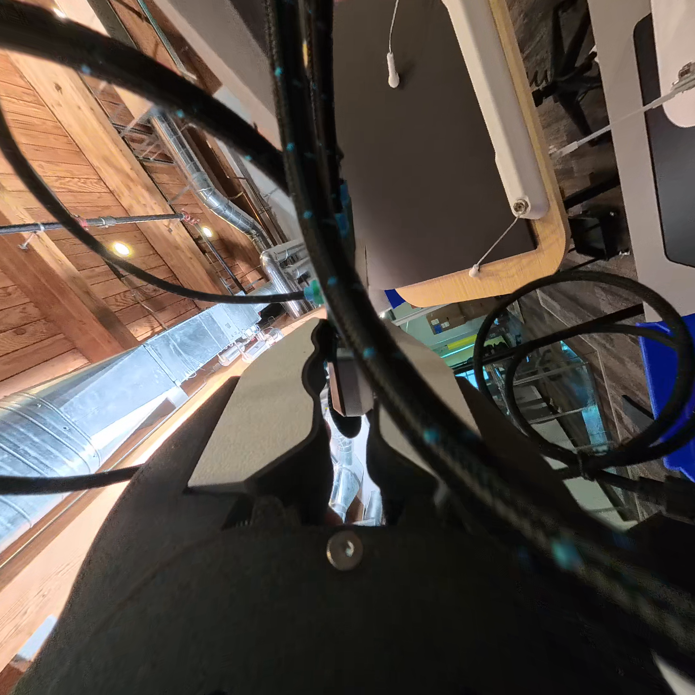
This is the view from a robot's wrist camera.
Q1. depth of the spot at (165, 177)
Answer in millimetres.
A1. 3584 mm

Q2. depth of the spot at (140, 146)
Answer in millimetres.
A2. 3263 mm

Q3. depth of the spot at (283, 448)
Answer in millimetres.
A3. 70 mm

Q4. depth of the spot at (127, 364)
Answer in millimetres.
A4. 1564 mm

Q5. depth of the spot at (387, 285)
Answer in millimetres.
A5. 460 mm

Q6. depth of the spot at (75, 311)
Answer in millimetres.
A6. 1965 mm

